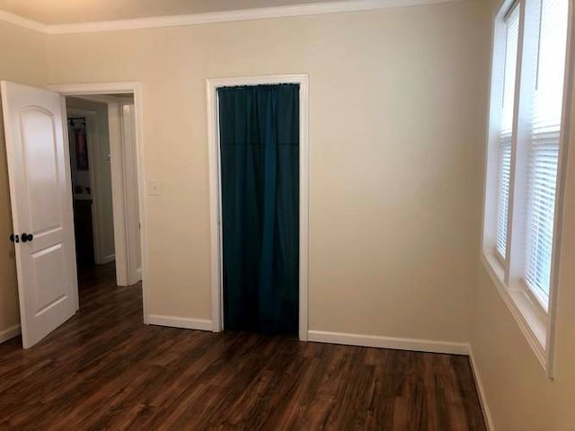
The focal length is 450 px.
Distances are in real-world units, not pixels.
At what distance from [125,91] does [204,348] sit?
227 centimetres

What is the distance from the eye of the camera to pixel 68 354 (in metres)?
3.50

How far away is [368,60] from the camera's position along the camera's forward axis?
3.36 metres

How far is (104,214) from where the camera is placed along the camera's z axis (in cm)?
640

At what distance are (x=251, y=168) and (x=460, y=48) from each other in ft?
5.82

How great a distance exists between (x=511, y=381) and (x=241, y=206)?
7.76ft

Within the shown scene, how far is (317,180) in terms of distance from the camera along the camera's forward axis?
356 cm

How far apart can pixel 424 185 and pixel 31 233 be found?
10.1ft

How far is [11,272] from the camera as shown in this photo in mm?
3771

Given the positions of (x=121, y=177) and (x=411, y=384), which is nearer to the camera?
(x=411, y=384)

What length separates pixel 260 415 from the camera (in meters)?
2.69

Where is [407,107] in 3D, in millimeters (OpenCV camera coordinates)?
(879, -793, 3332)

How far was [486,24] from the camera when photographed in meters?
3.09

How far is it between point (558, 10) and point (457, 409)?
218cm

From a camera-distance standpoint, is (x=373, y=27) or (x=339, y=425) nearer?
(x=339, y=425)

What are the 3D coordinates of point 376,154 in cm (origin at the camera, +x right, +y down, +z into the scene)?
(67, -46, 342)

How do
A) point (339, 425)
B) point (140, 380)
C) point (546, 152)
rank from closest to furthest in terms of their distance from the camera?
1. point (546, 152)
2. point (339, 425)
3. point (140, 380)

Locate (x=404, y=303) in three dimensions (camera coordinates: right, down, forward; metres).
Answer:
(0.91, 0.69, 3.53)

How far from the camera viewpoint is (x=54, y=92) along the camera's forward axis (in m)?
4.00

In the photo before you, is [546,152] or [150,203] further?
[150,203]

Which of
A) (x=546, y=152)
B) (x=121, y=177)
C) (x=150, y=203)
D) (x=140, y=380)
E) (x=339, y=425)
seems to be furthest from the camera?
(x=121, y=177)

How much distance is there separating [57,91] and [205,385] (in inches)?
113

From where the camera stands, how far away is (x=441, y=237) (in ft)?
11.1
